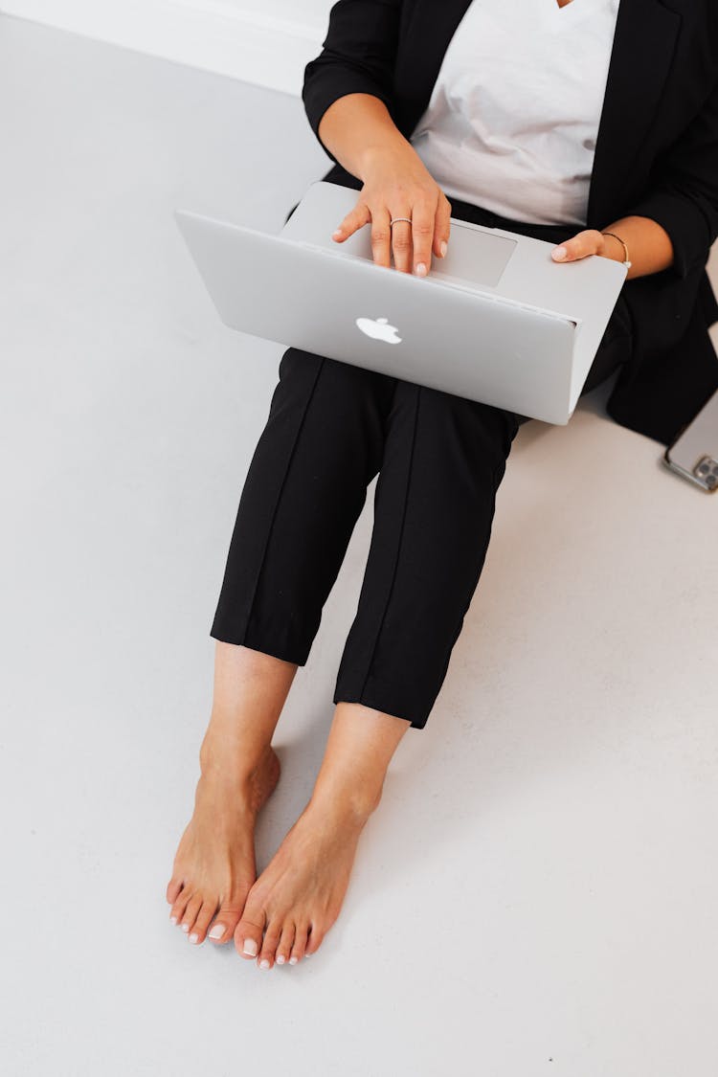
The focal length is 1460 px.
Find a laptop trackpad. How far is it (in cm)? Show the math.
Position in the image: (474, 257)
Opposite edges: (432, 260), (512, 252)
Size in pixels = sqrt((512 - 432)^2 + (260 - 252)^2) = 80 px
True size ≈ 8.5 cm
Depth = focal length * true size / size in pixels = 1460 * 8.5 / 80 = 155.1 cm
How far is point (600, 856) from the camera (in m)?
1.635
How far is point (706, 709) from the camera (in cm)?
173.0
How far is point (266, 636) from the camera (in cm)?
156.8
